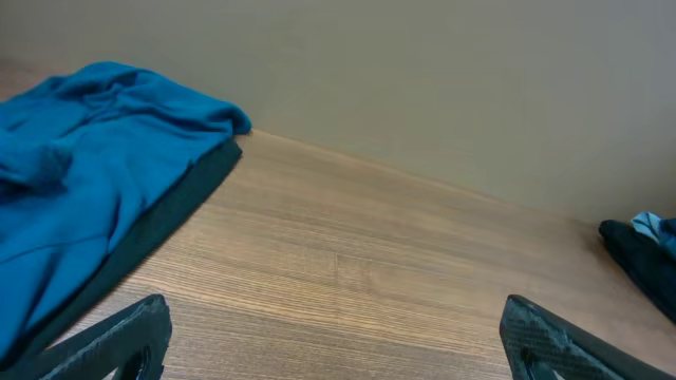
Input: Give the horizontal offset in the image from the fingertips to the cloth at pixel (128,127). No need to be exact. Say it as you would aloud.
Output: twenty-six centimetres to the left
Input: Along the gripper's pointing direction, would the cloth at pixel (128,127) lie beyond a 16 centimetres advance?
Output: yes
